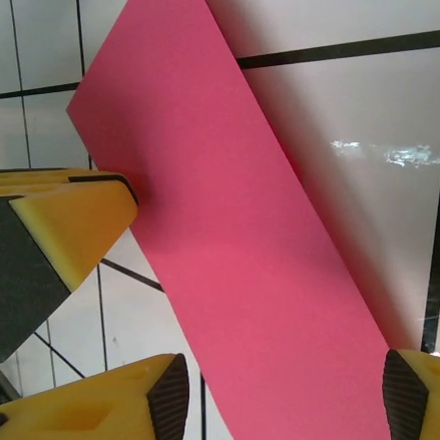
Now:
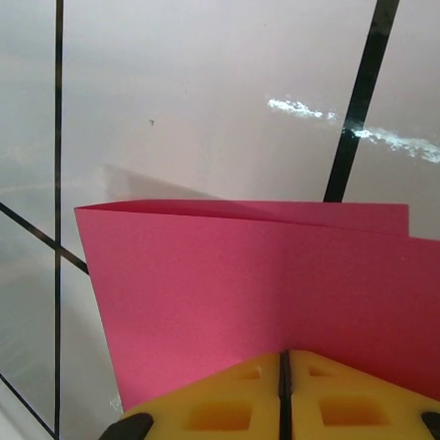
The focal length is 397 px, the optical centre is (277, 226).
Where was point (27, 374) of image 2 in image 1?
hidden
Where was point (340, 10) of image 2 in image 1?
out of view
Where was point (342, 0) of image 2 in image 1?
out of view
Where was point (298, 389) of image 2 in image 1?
on the gripper
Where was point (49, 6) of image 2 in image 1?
out of view
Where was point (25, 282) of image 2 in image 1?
[69, 134]
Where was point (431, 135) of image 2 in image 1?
out of view
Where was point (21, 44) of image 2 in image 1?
out of view
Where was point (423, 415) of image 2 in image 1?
on the gripper
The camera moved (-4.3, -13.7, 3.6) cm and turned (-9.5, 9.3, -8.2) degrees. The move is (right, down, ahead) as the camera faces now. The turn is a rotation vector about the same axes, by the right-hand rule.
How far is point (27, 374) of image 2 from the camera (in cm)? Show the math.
Same point in image 1: hidden, so can't triangulate
Depth ≈ 18.7 cm
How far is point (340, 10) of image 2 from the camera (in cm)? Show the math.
Same point in image 1: out of view, so can't triangulate
Depth ≈ 7.1 cm
